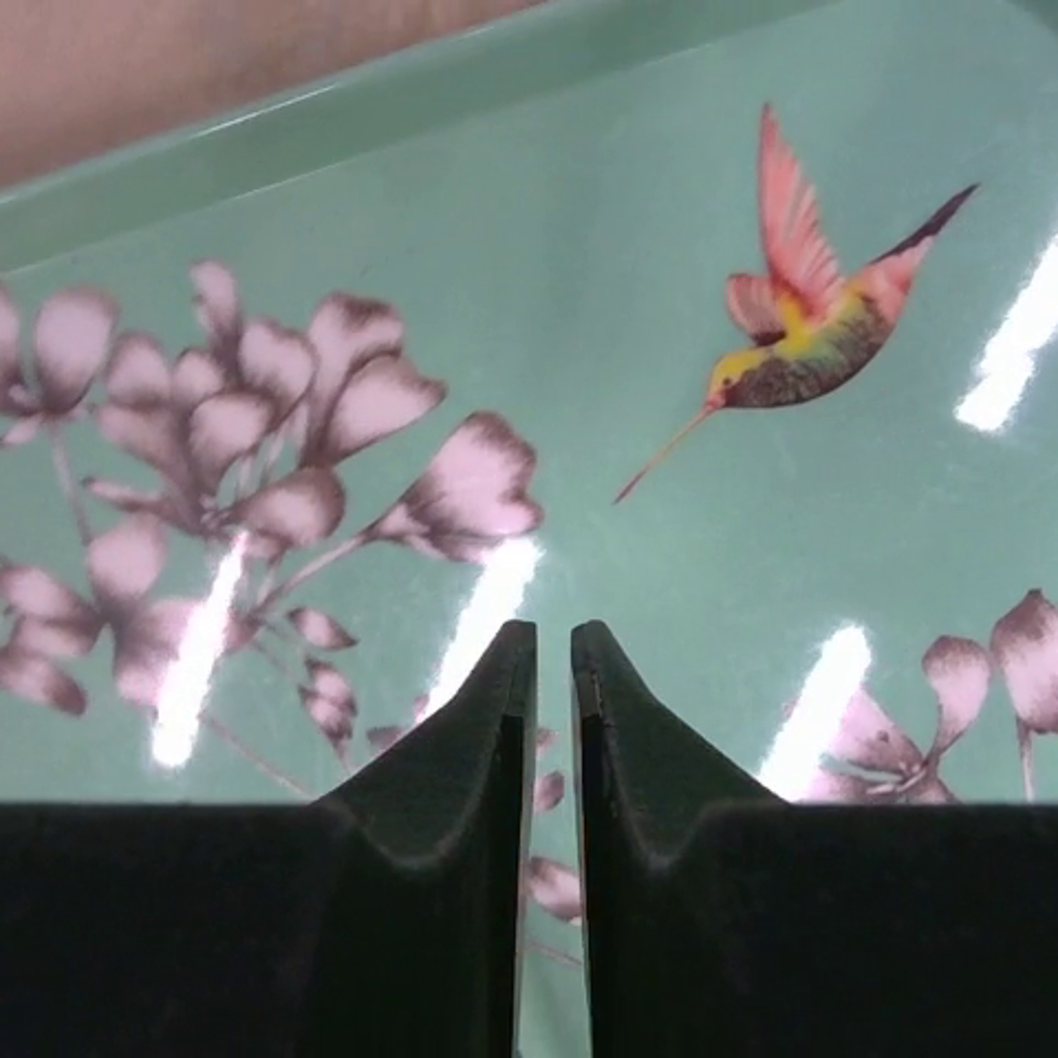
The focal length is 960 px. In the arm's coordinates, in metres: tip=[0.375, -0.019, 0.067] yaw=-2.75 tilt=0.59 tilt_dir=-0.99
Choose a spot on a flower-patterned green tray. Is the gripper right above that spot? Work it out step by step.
Flower-patterned green tray: pixel (102, 508)
Going straight down, the gripper lands at: (586, 546)
Error right in the image ~ -0.102 m
Error up in the image ~ 0.007 m
Image right, in the arm's axes = (cos(yaw), sin(yaw)) = (cos(-2.75), sin(-2.75)) = (-0.924, -0.382)
Image up, in the arm's axes = (-sin(yaw), cos(yaw)) = (0.382, -0.924)
Move = error right * image right + error up * image up = -0.102 * (-0.924, -0.382) + 0.007 * (0.382, -0.924) = (0.097, 0.032) m
Target = tip + move = (0.375, -0.019) + (0.097, 0.032) = (0.472, 0.013) m
Length of the move = sqrt(0.097**2 + 0.032**2) = 0.102 m
Lined up (within 0.02 m)? 0.102 >= 0.02, so no
